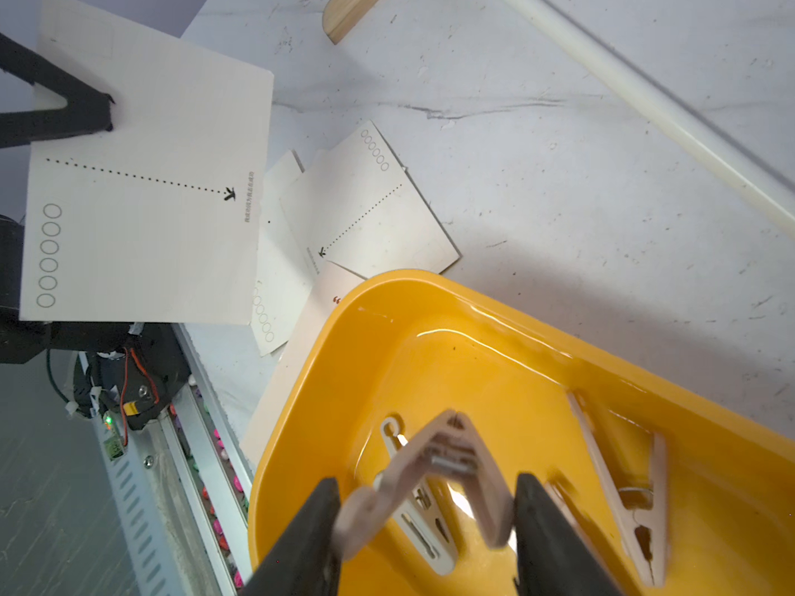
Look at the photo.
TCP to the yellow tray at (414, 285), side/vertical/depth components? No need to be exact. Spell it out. One centimetre to the left; zero centimetres up; ten centimetres forward.
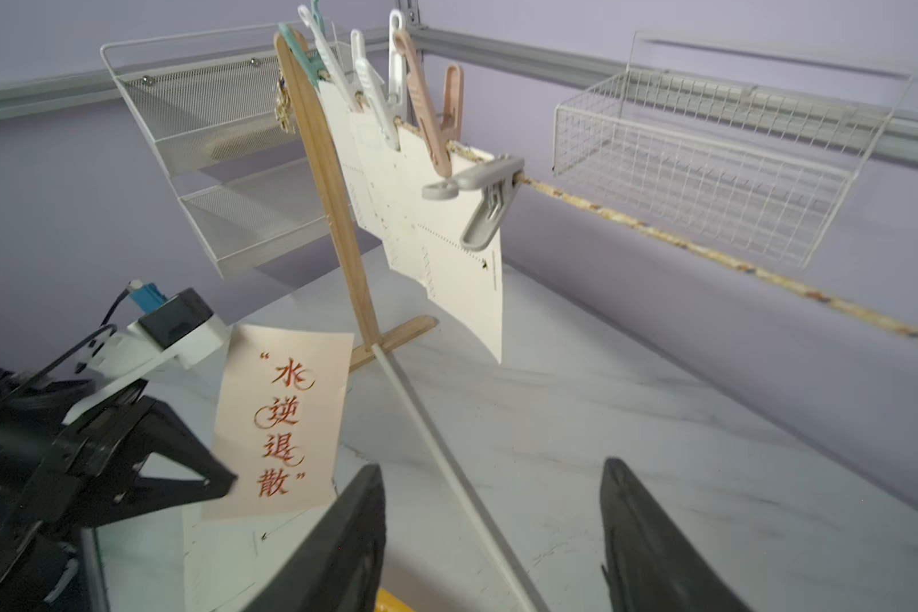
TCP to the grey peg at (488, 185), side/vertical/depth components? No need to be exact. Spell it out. Zero centimetres to the left; four centimetres up; ten centimetres forward.
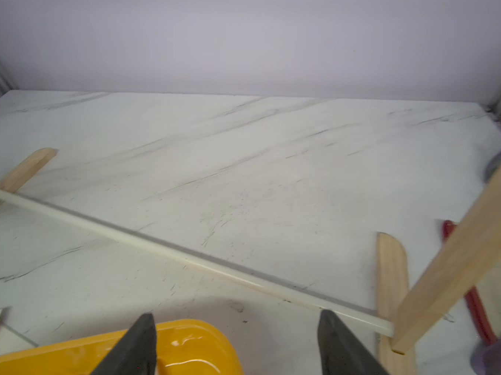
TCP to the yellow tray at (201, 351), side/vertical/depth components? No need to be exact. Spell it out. Three centimetres to the left; fifteen centimetres down; eight centimetres forward.
